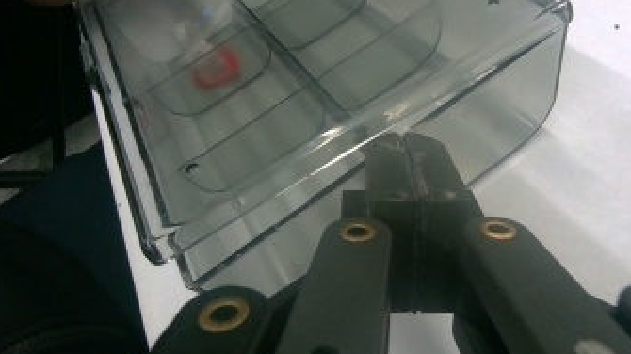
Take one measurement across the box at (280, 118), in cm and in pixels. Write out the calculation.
Physical size ≈ 15.0 cm
Edge pixels: (110, 118), (543, 118)
Size in pixels = 543 - 110 = 433 px
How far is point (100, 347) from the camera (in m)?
0.233
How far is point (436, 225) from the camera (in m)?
0.080
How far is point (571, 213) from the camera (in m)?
0.126
